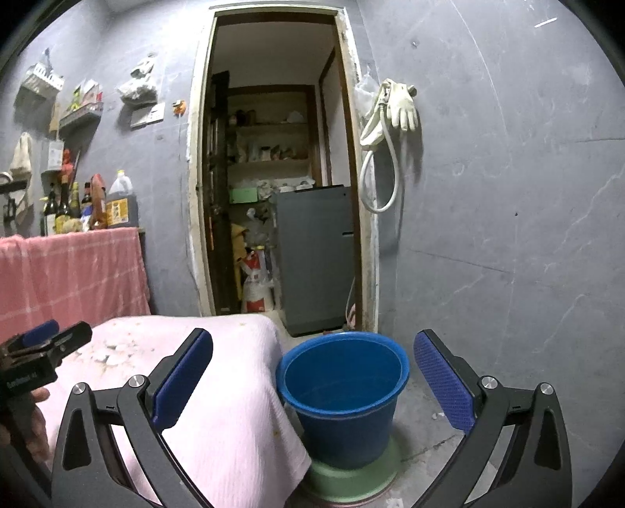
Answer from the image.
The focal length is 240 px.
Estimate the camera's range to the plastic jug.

Roughly 27.4 inches.

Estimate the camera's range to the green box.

Roughly 76.3 inches.

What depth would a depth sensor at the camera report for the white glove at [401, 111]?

Roughly 26.1 inches.

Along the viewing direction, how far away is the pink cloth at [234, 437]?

Roughly 7.8 inches.

